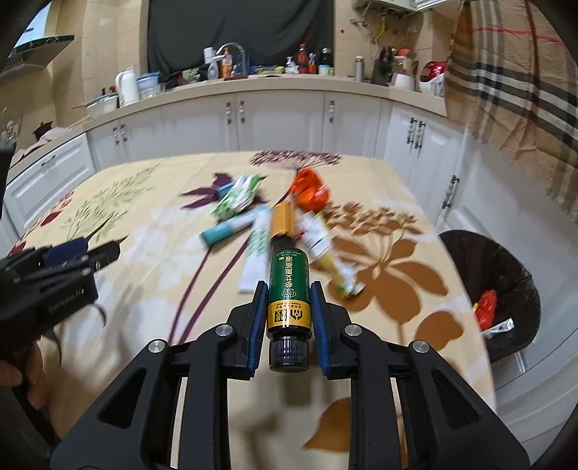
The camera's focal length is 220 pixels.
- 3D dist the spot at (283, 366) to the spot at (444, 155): 79.5 centimetres
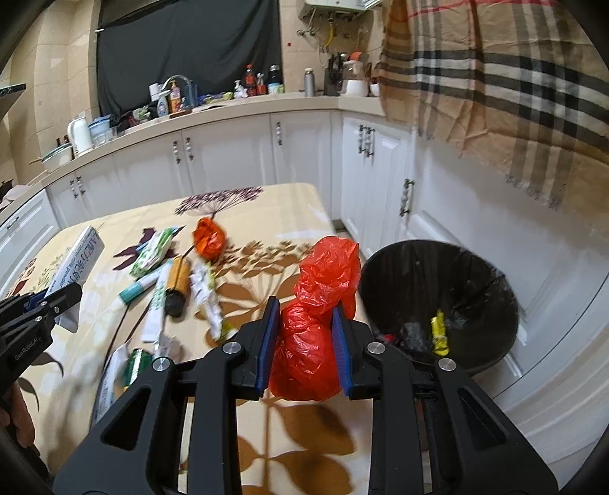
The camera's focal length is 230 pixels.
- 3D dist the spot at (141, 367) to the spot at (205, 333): 6.9 centimetres
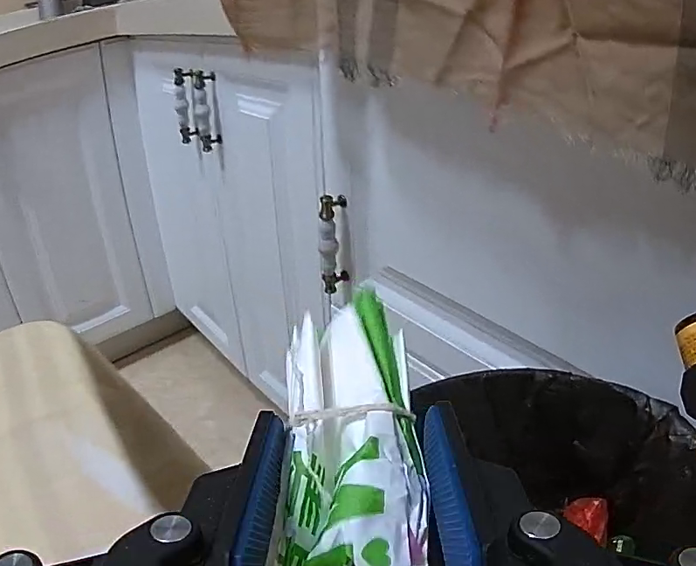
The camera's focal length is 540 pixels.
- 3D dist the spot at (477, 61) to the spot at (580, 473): 30.5 centimetres
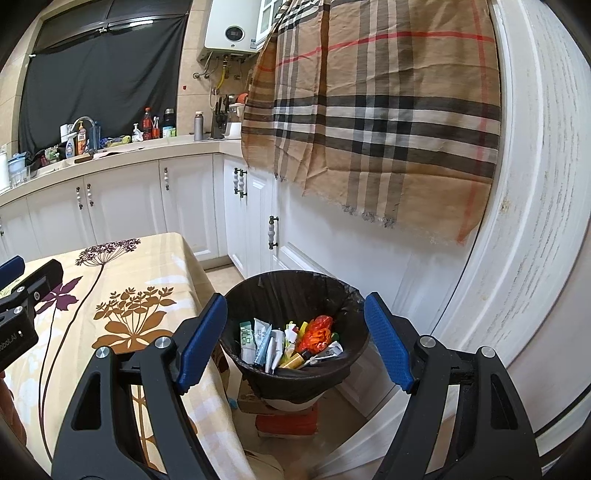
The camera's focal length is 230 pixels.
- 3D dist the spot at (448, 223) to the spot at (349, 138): 21.4 centimetres
